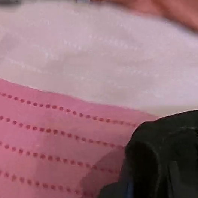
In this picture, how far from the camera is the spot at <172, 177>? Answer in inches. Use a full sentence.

The camera sees the spot at <172, 177> at a depth of 3.7 inches.

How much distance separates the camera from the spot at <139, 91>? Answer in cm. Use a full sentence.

The spot at <139, 91> is at a depth of 20.6 centimeters.

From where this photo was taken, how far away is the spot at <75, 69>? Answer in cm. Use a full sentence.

Relative to the camera, the spot at <75, 69> sits at a depth of 20.4 centimeters.

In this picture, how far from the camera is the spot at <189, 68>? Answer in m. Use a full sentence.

The depth of the spot at <189, 68> is 0.237 meters.

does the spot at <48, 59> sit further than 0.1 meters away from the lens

yes

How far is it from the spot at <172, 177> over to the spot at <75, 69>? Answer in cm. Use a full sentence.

In the real scene, the spot at <172, 177> and the spot at <75, 69> are separated by 13.6 centimeters, point to point.

